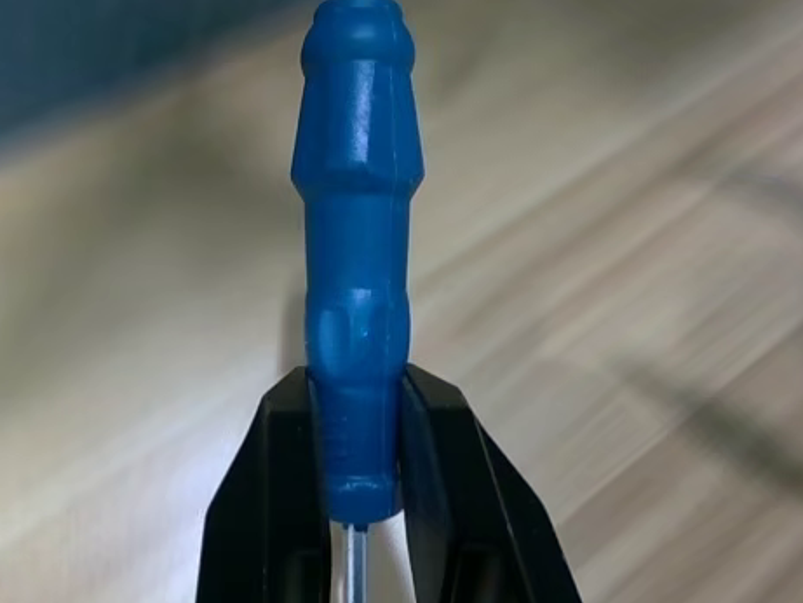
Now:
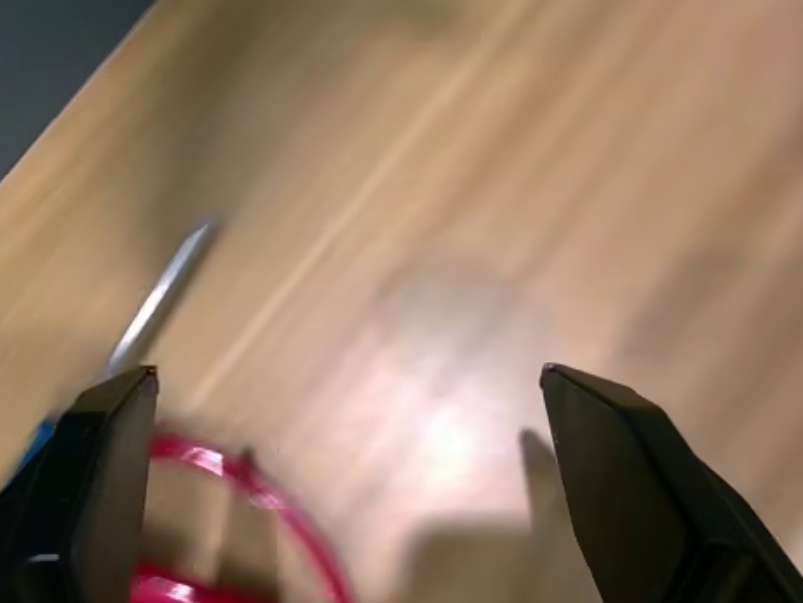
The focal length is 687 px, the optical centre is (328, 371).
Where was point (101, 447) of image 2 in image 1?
on the gripper
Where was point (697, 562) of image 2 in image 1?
on the gripper
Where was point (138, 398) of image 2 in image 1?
on the gripper
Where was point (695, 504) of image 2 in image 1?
on the gripper
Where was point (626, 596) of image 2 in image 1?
on the gripper
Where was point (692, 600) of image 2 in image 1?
on the gripper
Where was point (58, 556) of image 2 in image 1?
on the gripper
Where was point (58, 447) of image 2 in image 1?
on the gripper
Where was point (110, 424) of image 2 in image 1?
on the gripper
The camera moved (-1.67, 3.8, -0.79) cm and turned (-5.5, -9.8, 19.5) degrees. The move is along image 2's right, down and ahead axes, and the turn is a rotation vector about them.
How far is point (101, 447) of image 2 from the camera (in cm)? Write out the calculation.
In image 1: it moves with the camera, so can't triangulate
Estimated depth ≈ 9.7 cm
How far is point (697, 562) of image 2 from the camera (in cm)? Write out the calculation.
In image 1: it moves with the camera, so can't triangulate
Estimated depth ≈ 8.2 cm
